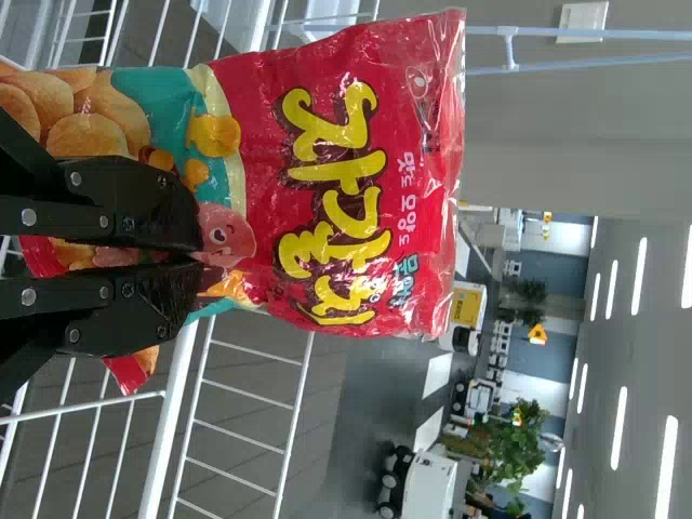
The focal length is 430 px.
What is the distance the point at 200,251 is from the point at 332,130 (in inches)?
3.06

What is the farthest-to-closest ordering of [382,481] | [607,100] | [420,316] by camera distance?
[382,481]
[607,100]
[420,316]

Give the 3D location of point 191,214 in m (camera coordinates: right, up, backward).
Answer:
(-0.064, 0.017, -0.177)

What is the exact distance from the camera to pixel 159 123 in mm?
177

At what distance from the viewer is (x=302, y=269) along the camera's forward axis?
0.192m

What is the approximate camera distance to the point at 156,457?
11.41 inches

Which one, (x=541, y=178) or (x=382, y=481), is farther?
(x=382, y=481)

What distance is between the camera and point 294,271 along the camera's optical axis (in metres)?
0.192

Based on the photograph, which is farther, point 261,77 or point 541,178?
point 541,178

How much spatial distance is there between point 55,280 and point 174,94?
99mm

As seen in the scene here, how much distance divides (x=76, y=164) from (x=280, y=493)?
0.220m

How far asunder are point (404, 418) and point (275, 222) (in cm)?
511.0

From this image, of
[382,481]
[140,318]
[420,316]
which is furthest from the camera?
[382,481]

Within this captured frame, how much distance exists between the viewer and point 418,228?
205 millimetres

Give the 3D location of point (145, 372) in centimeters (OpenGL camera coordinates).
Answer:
(-9.3, -5.5, -19.6)

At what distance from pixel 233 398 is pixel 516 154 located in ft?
3.617

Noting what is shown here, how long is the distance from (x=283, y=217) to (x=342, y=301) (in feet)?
0.165

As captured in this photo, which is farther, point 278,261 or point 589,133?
point 589,133

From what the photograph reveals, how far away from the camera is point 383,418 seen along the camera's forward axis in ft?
13.906

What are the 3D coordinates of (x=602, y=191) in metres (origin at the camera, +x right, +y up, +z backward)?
(0.920, 0.227, -1.505)

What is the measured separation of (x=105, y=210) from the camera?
131 millimetres

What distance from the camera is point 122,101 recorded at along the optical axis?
174 millimetres

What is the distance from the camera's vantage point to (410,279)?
0.215 m
